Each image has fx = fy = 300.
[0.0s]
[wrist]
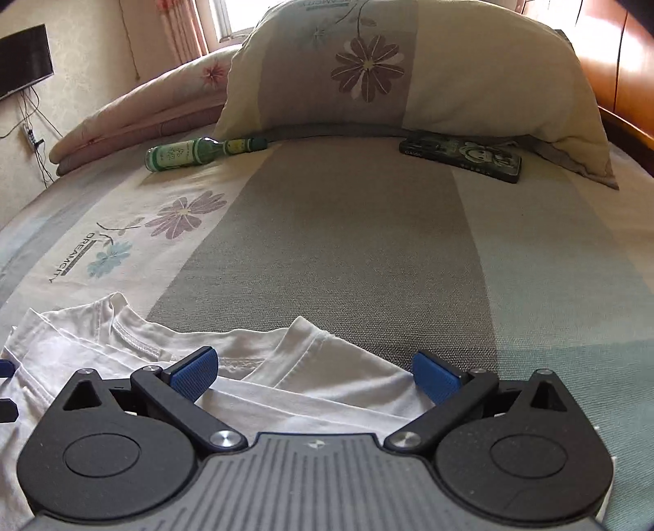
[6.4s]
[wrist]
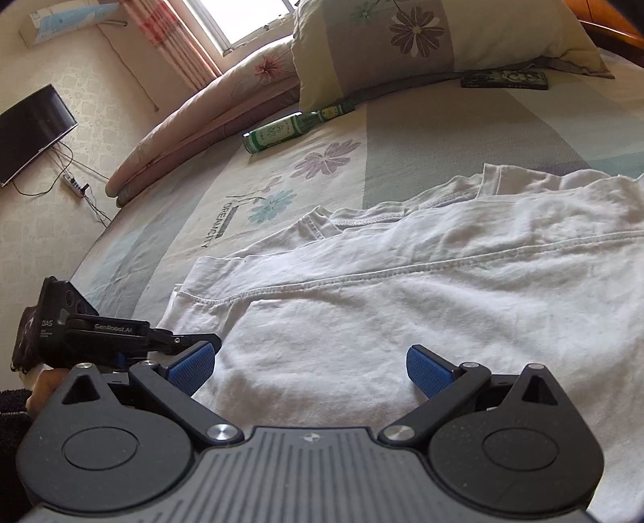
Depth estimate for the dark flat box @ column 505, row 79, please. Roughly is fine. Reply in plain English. 33 cm from the camera.
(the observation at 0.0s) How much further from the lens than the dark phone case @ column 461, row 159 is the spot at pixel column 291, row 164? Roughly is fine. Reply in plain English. Roughly 6 cm.
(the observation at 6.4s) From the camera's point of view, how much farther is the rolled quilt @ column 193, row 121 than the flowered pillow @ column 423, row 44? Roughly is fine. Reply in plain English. It's 45 cm deeper.
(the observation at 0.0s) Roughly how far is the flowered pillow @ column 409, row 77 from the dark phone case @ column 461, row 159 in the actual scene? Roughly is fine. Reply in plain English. Around 14 cm, point to point.
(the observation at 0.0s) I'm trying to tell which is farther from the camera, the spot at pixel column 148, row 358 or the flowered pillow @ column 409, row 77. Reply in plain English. The flowered pillow @ column 409, row 77.
